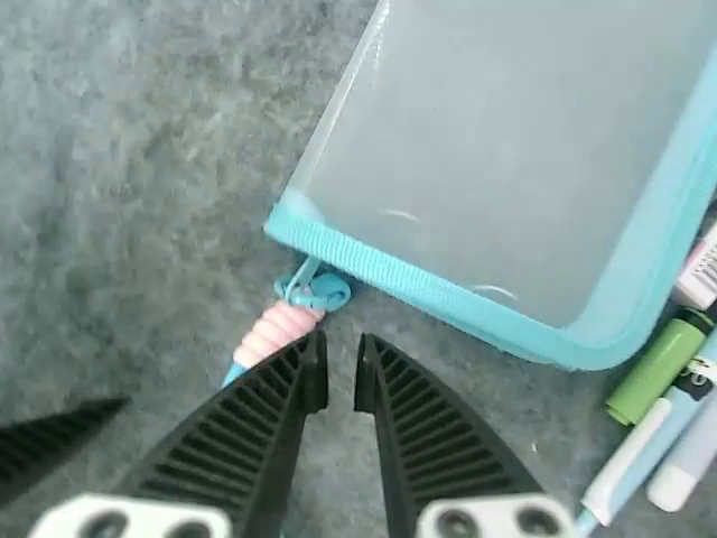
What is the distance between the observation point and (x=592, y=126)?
0.188 metres

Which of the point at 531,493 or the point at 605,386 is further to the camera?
the point at 605,386

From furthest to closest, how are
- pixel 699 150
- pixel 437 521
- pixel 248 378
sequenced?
pixel 699 150 > pixel 248 378 > pixel 437 521

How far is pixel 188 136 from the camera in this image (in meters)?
0.192

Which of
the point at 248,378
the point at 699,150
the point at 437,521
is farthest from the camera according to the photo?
the point at 699,150

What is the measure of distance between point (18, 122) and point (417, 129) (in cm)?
15.3

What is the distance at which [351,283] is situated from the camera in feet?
0.617

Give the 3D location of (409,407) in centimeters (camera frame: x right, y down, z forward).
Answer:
(0.8, 2.8, 10.4)

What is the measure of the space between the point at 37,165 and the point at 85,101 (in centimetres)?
3.0

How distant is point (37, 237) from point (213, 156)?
0.073m

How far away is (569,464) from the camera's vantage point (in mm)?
183

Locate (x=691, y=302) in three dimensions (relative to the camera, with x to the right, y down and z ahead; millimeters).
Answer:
(113, 11, 177)

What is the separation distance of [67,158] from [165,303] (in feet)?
0.219

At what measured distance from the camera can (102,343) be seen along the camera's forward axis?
0.623 feet

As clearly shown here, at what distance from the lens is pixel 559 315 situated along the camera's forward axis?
0.185 meters

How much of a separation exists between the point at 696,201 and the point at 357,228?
0.373ft

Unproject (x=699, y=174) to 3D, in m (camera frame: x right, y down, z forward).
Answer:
(0.109, -0.031, 0.167)

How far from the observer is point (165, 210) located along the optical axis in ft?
0.626

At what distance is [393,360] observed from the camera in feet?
0.408

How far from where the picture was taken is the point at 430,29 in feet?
0.621

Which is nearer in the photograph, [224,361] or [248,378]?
[248,378]

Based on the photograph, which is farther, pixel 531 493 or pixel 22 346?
pixel 22 346

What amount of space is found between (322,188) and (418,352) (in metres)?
0.071
